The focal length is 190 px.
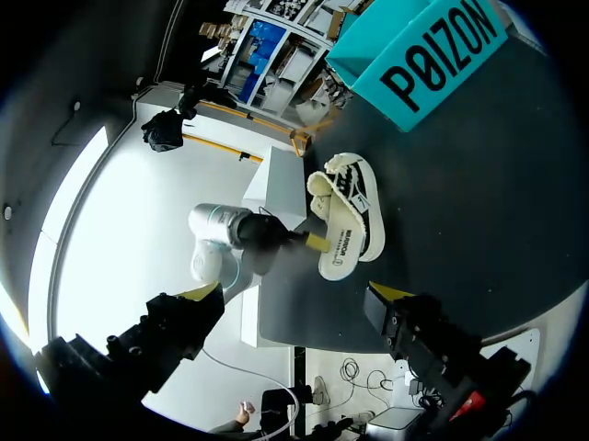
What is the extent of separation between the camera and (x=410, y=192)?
11.45 inches

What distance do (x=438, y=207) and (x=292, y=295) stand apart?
0.471 meters

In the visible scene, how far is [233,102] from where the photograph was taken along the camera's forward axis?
1.859 meters

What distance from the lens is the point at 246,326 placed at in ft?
4.301

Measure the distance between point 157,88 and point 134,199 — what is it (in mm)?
1716

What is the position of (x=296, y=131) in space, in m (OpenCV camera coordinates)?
(0.011, -1.080, 2.233)

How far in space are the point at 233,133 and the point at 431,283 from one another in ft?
7.657

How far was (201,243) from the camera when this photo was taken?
442 millimetres

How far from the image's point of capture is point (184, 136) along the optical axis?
134.3 centimetres

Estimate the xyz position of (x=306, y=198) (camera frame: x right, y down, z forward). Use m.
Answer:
(0.037, -0.068, 0.650)

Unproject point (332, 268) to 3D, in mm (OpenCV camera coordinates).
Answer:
(59, 80, 301)

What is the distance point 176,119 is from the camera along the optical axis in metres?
1.223

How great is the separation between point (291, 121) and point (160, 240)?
2.097 metres

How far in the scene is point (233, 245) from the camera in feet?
1.333

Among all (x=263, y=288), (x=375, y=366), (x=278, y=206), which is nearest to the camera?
(x=278, y=206)

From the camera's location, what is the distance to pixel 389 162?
34.9cm

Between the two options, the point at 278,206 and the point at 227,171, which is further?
the point at 227,171

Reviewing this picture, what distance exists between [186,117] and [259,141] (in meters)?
0.936

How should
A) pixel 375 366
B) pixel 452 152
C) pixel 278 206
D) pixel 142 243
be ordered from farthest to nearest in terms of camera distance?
pixel 142 243 → pixel 375 366 → pixel 278 206 → pixel 452 152

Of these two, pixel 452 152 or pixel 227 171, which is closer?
pixel 452 152

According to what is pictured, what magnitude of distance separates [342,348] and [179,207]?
1774mm

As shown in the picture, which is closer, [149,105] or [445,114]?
[445,114]

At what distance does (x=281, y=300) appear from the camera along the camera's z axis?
0.620 m
